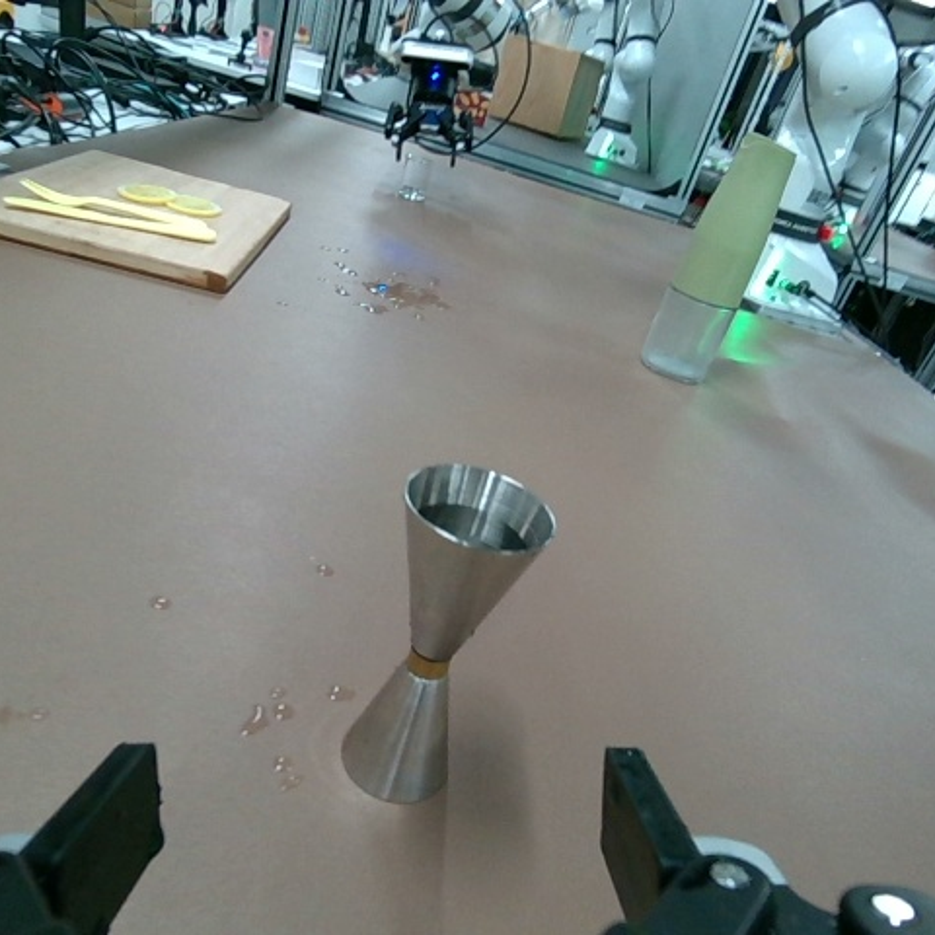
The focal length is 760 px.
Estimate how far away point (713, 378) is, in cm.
81.1
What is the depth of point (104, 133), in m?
1.06
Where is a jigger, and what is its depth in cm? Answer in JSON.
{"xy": [478, 526], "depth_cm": 24.7}
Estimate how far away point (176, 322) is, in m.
0.57
